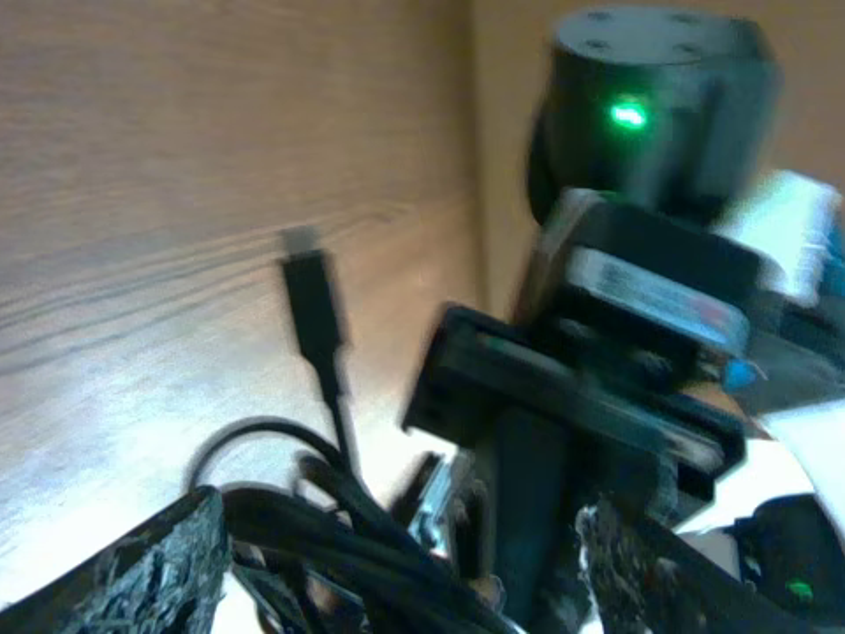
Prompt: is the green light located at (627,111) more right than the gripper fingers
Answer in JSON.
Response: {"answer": true}

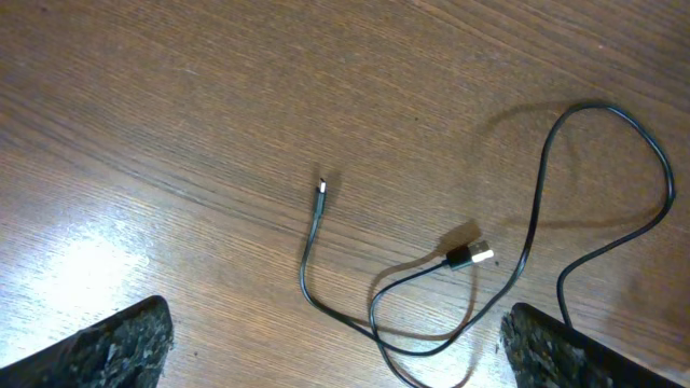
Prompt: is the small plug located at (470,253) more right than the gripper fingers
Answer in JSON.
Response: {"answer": true}

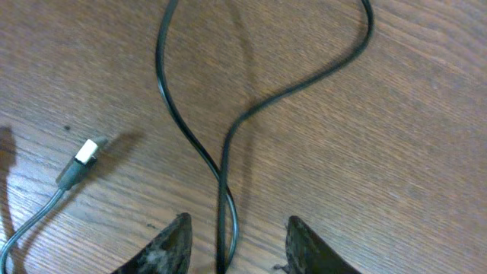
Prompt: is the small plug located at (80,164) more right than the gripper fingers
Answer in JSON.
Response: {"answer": false}

